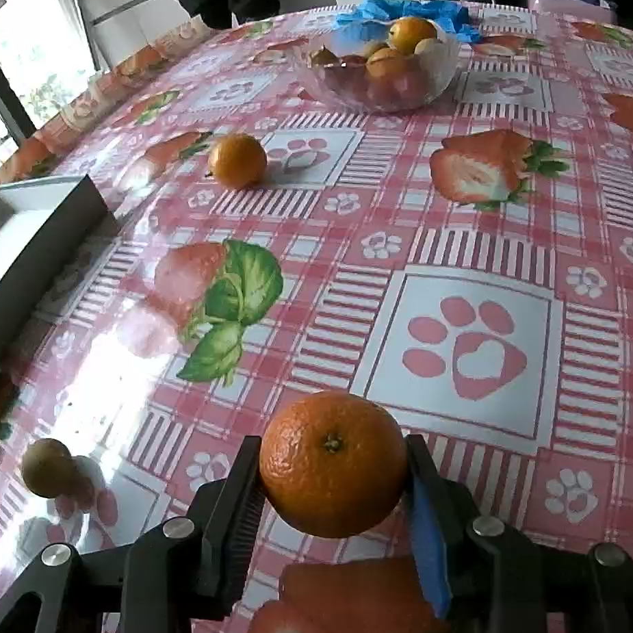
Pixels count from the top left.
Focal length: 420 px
To fit around the large orange at 332,462, the fingers should spread 4 centimetres.
